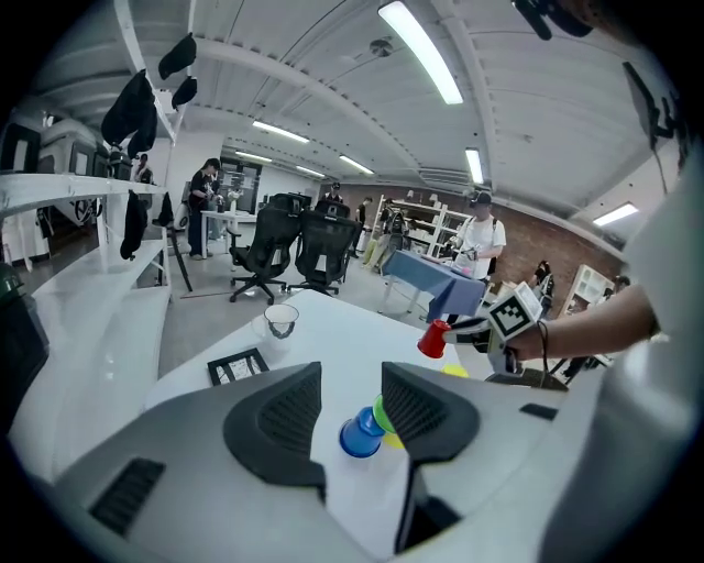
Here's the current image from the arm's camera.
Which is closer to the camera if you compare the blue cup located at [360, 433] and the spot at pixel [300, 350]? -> The blue cup located at [360, 433], by the look of it.
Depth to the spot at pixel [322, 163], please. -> Roughly 502.1cm from the viewpoint.
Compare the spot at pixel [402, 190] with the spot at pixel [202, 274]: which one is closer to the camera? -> That's the spot at pixel [202, 274].
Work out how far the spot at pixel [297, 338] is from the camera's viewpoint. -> I'd estimate 42.3cm.
